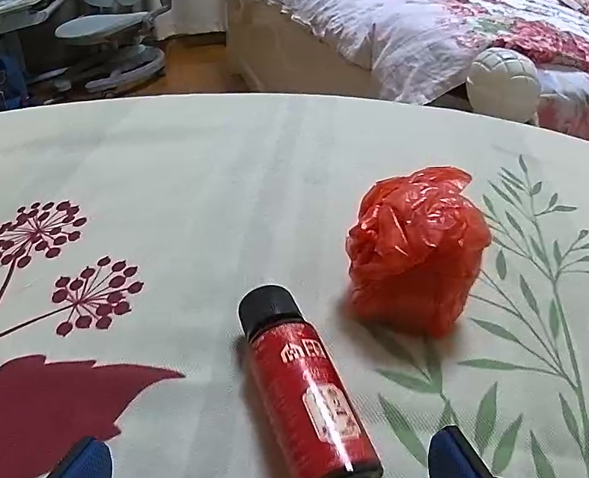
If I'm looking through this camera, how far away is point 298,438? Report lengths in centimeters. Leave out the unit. 10.9
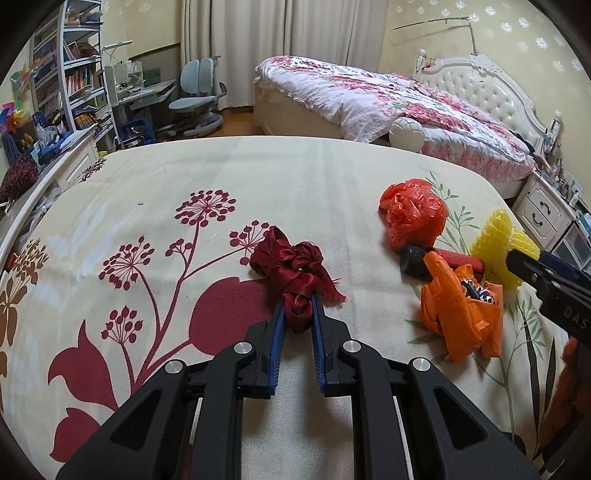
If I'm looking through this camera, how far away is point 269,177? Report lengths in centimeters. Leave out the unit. 22.4
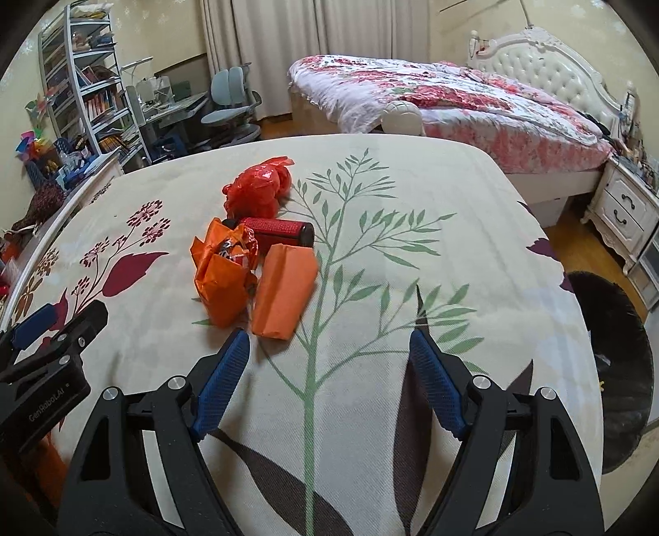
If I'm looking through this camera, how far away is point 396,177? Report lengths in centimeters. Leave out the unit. 23.8
